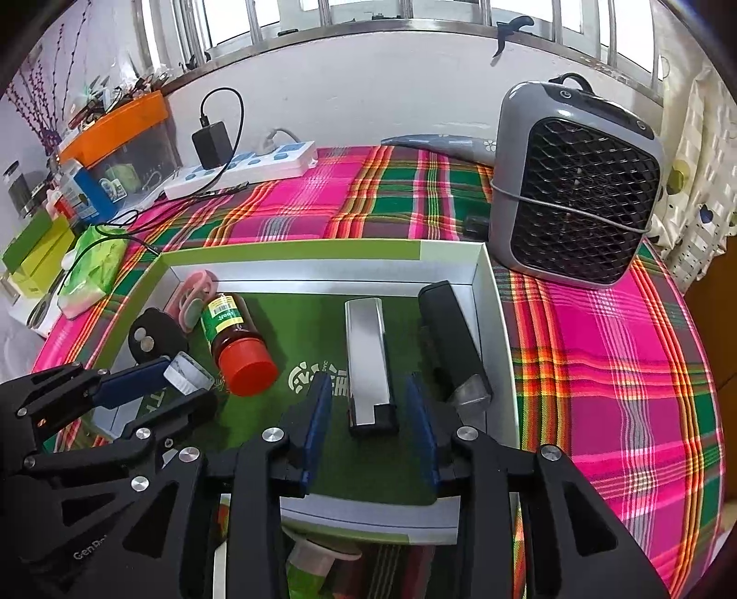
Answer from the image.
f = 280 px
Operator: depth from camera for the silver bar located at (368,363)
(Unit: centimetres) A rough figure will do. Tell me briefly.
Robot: That's 14 cm.
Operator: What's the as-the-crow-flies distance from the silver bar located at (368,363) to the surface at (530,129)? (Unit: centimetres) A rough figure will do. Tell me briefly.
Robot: About 15 cm, straight-line.
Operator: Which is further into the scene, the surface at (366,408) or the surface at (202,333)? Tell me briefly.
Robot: That would be the surface at (202,333).
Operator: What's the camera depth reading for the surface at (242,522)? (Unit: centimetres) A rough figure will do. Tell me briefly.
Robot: Depth: 4 cm.
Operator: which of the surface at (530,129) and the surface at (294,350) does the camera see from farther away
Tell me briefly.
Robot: The surface at (294,350), by depth.
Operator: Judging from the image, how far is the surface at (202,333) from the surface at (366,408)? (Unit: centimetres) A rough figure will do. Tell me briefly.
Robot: Around 13 cm.
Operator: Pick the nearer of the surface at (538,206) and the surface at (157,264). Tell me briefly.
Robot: The surface at (538,206).
